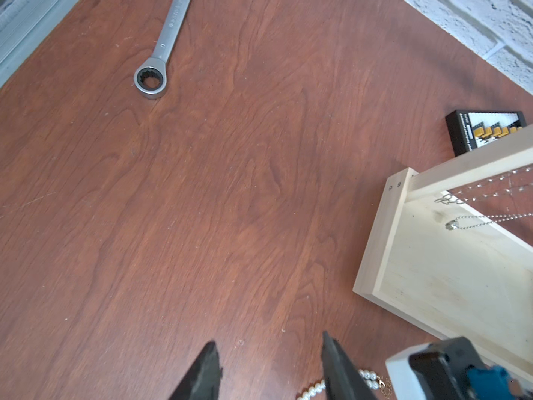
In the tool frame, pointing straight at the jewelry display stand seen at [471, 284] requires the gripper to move down.
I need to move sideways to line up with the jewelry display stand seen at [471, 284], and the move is 26.4 cm to the right.
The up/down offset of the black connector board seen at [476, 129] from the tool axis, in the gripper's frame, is 1.3 cm up.
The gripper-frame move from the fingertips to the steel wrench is 13.8 cm to the left, 8.2 cm up and 25.2 cm forward.
